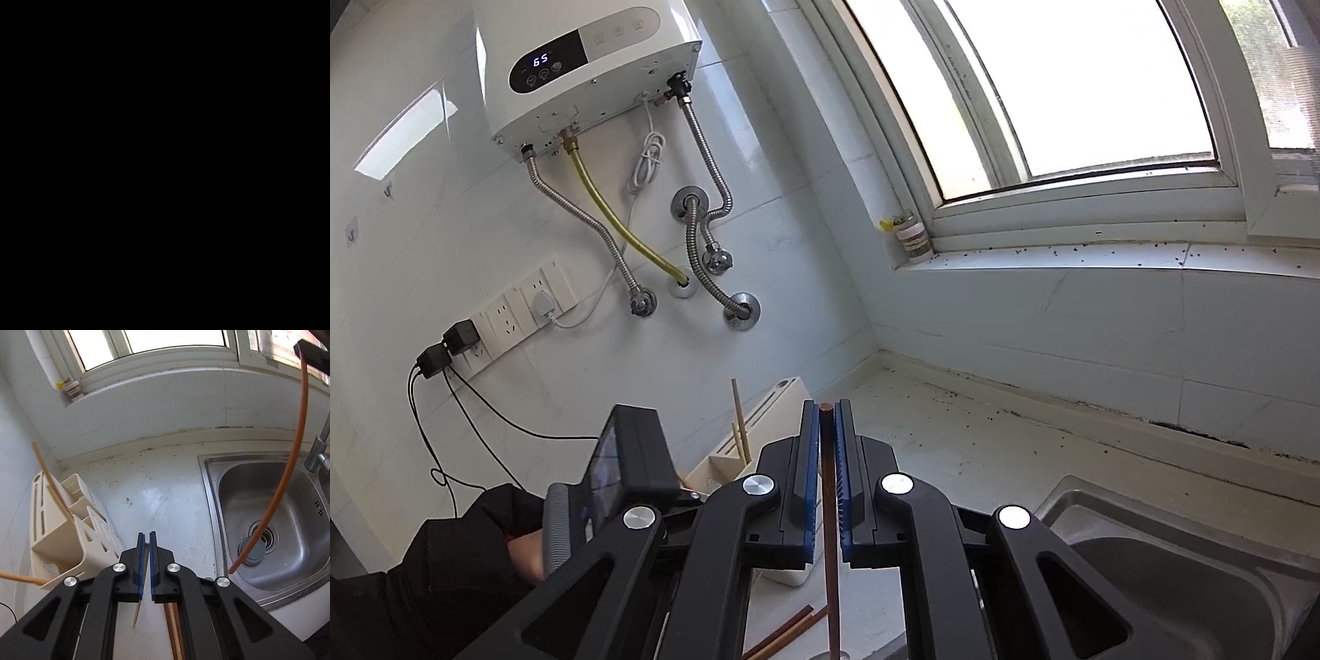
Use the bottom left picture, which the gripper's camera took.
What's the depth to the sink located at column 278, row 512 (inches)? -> That's 16.7 in.
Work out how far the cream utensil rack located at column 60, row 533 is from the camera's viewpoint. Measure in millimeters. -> Close to 139 mm.
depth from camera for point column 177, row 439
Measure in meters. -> 0.435 m or so.
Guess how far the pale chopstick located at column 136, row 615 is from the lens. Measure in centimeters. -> I'd estimate 20.6 cm.
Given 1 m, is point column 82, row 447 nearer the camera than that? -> yes
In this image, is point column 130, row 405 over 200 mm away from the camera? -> yes
